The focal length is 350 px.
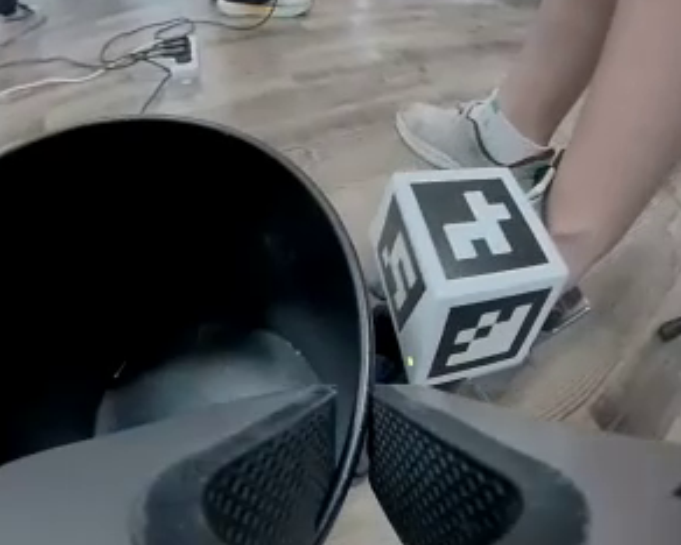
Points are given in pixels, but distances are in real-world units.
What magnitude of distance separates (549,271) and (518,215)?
0.098 ft

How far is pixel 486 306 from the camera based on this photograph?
0.445 ft

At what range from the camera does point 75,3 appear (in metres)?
0.976

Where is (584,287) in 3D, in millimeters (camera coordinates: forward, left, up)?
(419, -325, -29)

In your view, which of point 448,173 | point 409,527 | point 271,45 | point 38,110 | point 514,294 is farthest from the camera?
point 271,45

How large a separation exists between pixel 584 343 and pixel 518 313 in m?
0.326

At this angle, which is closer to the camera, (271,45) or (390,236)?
(390,236)

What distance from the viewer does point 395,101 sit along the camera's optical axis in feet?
2.045

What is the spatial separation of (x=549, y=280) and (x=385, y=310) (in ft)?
0.429

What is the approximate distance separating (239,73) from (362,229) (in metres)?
0.480

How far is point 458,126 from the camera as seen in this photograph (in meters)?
0.499

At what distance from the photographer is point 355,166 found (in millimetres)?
516

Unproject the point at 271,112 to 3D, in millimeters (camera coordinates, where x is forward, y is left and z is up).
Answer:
(580, 125, 283)

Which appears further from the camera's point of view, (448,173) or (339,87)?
(339,87)

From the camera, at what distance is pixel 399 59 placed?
2.380 ft

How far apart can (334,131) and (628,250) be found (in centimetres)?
51.5

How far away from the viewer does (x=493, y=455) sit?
2.85 inches

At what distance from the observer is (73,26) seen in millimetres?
821

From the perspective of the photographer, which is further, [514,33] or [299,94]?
[514,33]

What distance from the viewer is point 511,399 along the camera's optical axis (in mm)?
345

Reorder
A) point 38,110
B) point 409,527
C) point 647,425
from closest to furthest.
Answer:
point 409,527 → point 647,425 → point 38,110

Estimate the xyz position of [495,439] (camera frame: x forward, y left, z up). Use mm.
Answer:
(78, -36, -41)
